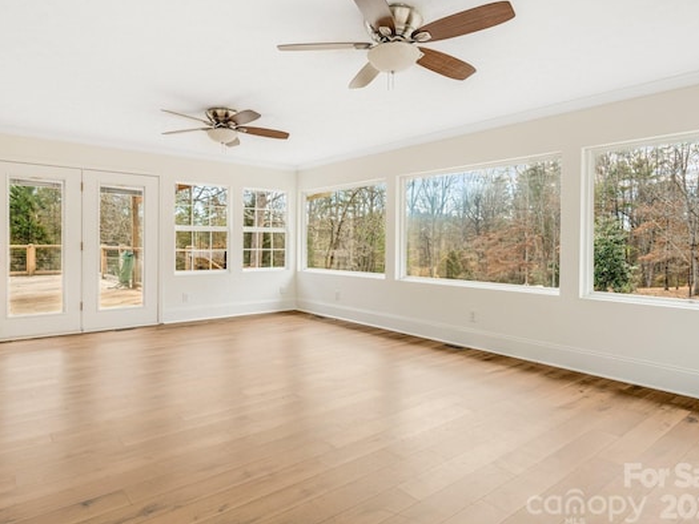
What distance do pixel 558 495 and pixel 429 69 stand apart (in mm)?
2569

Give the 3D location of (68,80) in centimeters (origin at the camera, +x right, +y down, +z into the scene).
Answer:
(-225, -145, 338)

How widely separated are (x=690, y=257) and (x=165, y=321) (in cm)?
588

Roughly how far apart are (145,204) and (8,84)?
2.41 m

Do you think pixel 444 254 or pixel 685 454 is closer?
pixel 685 454

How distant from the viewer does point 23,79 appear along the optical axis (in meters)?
3.35

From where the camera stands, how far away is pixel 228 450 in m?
2.40

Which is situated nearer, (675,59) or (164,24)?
(164,24)

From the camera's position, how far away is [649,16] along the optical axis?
250 centimetres

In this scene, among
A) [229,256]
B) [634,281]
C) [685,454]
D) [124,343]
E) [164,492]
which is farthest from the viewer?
[229,256]

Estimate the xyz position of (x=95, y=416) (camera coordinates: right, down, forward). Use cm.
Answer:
(-167, 102, 281)

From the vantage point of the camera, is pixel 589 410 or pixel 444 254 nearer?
pixel 589 410

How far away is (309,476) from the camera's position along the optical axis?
214cm

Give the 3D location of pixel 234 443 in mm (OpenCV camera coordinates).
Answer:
(-660, 1042, 2479)

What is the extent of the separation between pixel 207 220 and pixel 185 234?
0.39 metres

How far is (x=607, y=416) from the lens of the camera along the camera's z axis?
9.73 feet

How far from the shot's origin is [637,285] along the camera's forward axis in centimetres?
383

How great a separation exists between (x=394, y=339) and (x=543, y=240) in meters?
1.98

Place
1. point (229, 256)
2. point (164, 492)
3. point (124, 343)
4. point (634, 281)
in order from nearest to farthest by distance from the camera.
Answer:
point (164, 492) < point (634, 281) < point (124, 343) < point (229, 256)

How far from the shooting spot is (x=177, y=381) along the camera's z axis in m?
3.55

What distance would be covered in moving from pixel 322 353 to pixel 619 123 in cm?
343

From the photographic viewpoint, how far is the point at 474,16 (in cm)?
213

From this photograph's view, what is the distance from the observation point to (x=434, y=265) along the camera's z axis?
5.43m
